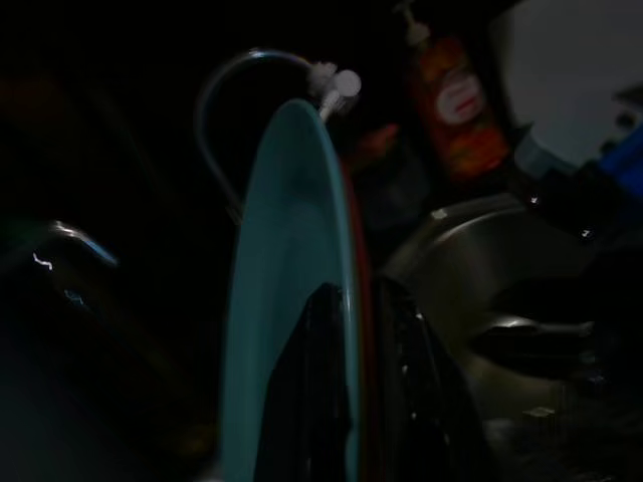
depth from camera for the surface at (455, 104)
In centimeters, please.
61.1 centimeters
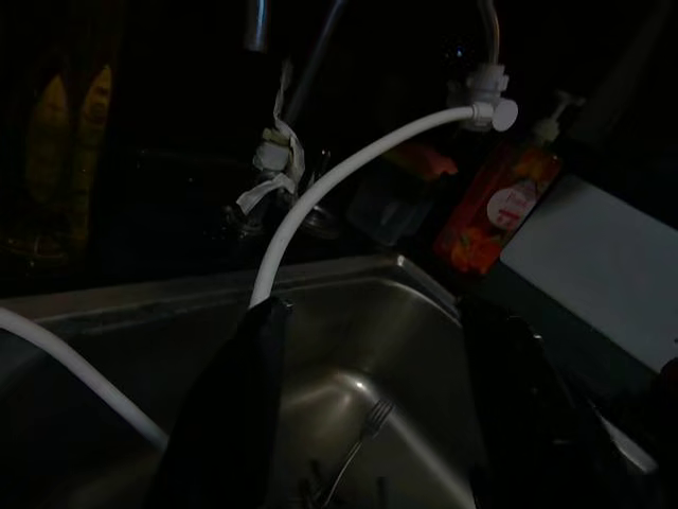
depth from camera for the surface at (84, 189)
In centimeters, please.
29.8 centimeters
